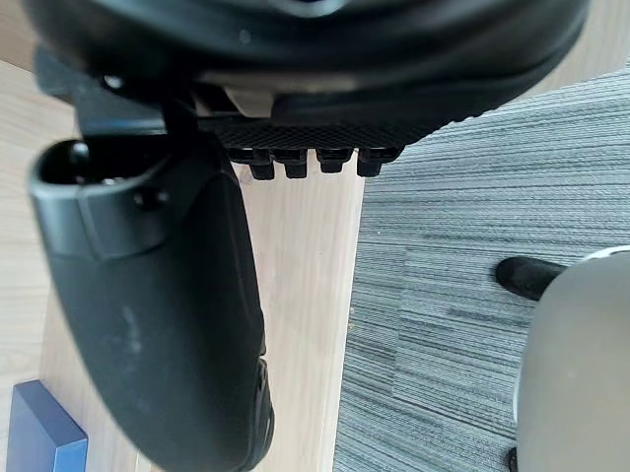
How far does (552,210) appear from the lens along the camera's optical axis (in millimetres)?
500

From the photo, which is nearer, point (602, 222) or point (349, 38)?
point (349, 38)

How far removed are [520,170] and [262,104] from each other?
2.016 feet

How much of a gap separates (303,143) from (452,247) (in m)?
0.57

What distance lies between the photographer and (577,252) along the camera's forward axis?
475mm

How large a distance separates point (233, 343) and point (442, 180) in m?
0.63

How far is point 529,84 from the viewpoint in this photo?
0.196 feet

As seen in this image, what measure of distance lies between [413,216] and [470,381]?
334 mm

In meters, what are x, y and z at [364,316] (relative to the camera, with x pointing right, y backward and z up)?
(0.112, -0.672, -0.183)

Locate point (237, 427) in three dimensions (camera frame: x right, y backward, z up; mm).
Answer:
(-18, -70, -45)

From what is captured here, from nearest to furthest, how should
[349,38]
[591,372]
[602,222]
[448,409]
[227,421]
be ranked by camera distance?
1. [349,38]
2. [227,421]
3. [591,372]
4. [602,222]
5. [448,409]

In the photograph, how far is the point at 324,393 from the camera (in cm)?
64.8

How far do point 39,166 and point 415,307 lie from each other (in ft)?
2.09

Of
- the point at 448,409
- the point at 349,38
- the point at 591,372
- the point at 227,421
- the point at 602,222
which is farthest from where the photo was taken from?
the point at 448,409

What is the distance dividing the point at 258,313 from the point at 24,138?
64.3 cm

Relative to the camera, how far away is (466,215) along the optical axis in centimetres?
57.5

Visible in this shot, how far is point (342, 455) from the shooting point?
66.3 cm

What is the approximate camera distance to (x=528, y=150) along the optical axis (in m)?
0.53

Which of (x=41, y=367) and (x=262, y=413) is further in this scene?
(x=41, y=367)

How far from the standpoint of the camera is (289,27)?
4.4 cm

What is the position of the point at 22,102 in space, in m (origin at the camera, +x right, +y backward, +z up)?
(-0.472, -0.481, 0.215)

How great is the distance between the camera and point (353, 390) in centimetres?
66.6

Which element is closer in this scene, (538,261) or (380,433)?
(538,261)
